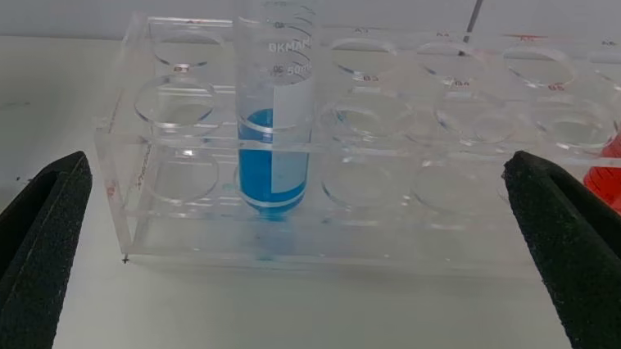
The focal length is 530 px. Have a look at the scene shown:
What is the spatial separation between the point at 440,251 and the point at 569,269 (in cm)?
16.9

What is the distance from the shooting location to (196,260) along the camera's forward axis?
24.9 centimetres

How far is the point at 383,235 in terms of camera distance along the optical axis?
0.268 meters

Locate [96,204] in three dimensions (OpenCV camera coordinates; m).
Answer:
(-0.113, 0.016, 0.269)

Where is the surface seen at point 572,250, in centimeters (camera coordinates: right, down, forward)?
(4.6, 1.3, 9.8)

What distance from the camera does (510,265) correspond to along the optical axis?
0.874 feet

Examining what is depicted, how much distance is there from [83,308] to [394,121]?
187 mm

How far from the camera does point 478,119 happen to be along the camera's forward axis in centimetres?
30.1

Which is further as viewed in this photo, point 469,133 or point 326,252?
point 469,133

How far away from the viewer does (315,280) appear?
0.248 meters

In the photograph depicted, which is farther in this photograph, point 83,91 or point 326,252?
point 83,91

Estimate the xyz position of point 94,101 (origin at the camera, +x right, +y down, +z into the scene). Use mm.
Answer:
(-139, -47, 329)

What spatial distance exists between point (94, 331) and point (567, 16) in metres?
0.339

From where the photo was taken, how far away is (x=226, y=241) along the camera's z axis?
0.838 feet

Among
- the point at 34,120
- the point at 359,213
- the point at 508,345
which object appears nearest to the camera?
the point at 508,345

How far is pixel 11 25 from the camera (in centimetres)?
34.5

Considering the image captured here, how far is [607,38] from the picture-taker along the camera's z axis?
14.79 inches

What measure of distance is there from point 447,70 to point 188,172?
170mm

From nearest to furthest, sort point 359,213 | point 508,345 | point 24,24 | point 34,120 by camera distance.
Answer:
point 508,345
point 359,213
point 34,120
point 24,24

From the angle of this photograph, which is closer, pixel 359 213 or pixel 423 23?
pixel 359 213

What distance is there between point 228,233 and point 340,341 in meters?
0.075

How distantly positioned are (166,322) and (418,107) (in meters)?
0.179

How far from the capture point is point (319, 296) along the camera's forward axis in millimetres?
242
